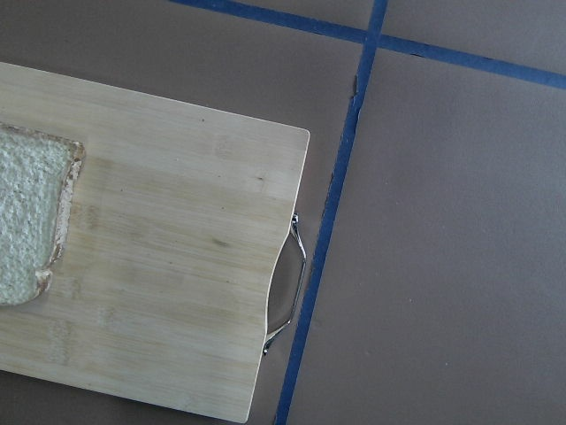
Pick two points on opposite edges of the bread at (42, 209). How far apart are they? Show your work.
Physical size ≈ 12.5 cm
Endpoints: (42, 133), (42, 291)
Apparent size = 291 - 133 = 158 px
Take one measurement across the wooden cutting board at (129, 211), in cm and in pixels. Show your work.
Physical size ≈ 24.4 cm
Endpoints: (91, 389), (155, 97)
Apparent size = √((155 - 91)² + (389 - 97)²) = 299 px
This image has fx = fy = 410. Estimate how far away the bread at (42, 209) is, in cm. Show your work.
Distance = focal length × physical size / apparent size = 410 × 12.5 / 158 = 32.4 cm
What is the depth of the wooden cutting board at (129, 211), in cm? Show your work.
Distance = focal length × physical size / apparent size = 410 × 24.4 / 299 = 33.5 cm
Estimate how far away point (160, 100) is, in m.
0.314
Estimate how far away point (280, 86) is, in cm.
32.1
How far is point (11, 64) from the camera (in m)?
0.312
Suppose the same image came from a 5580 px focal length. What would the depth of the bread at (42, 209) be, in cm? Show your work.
Distance = focal length × physical size / apparent size = 5580 × 12.5 / 158 = 441.5 cm
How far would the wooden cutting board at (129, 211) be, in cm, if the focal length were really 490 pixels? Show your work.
Distance = focal length × physical size / apparent size = 490 × 24.4 / 299 = 40.0 cm
